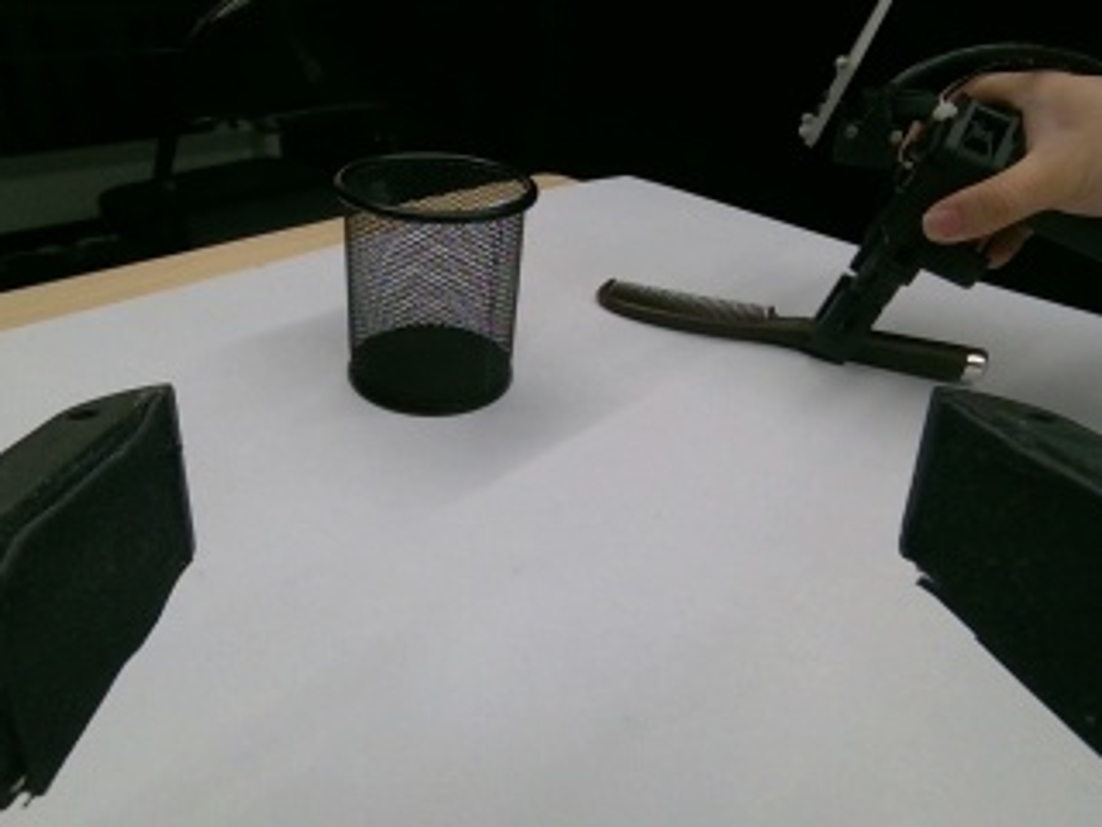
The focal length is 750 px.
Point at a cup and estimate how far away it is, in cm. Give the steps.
Pixel: (411, 360)
Opposite edges: (435, 153), (435, 415)
Size in pixels = 415 - 153 = 262 px
True size ≈ 12.9 cm
Depth = focal length * true size / size in pixels = 750 * 12.9 / 262 = 36.9 cm
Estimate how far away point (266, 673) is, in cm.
22.9
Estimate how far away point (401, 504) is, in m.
0.300
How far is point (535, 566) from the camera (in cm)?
27.6
